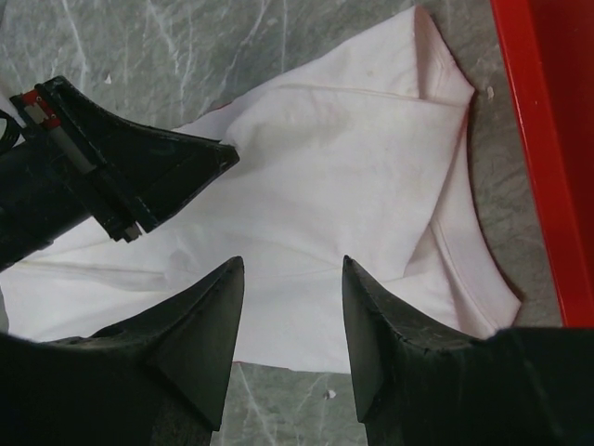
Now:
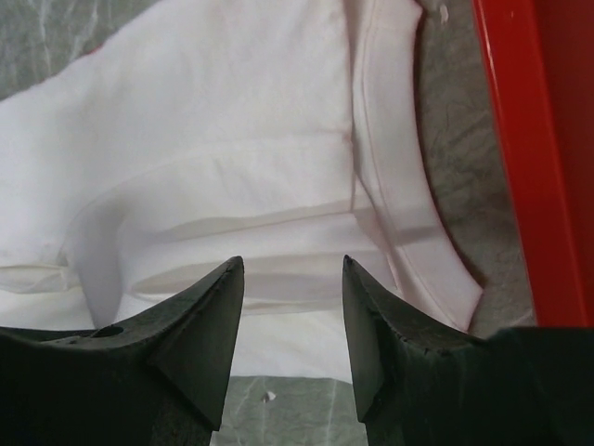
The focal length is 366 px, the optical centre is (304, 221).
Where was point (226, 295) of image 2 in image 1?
on the gripper
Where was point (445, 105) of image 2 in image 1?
[490, 157]
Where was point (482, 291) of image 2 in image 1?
[520, 304]
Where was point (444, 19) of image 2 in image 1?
[490, 96]
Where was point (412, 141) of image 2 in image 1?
[464, 183]
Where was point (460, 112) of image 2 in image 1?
[502, 163]
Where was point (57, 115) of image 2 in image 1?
hidden
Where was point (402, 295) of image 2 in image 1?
[452, 305]
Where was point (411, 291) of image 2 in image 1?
[461, 302]
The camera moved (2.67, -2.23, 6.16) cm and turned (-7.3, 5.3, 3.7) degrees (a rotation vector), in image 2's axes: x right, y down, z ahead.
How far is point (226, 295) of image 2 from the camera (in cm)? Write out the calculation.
Same point in image 1: it moves with the camera, so can't triangulate
Depth by eye ≈ 12.0 cm
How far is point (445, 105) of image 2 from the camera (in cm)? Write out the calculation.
Same point in image 1: (490, 157)
Lens distortion: small
Without the rotation = (490, 157) rotated by (7.3, -5.3, -3.7) degrees = (448, 100)
Disparity in y = 100 - 105 = -5 px, too small to triangulate
Depth by eye ≈ 17.8 cm
